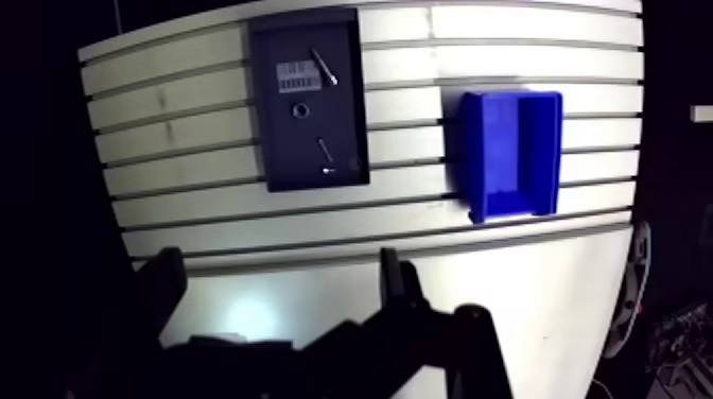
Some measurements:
Question: Which sits further from the lens, the spot at pixel column 265, row 23 or the spot at pixel column 496, row 104?
Answer: spot at pixel column 496, row 104

Question: Which sits further from the lens, the spot at pixel column 317, row 39 or the spot at pixel column 410, row 177?
Answer: spot at pixel column 410, row 177

Question: Judging from the image, how far is the spot at pixel column 410, row 177 from the spot at pixel column 271, row 210? Answer in m. Number only.
Answer: 0.187

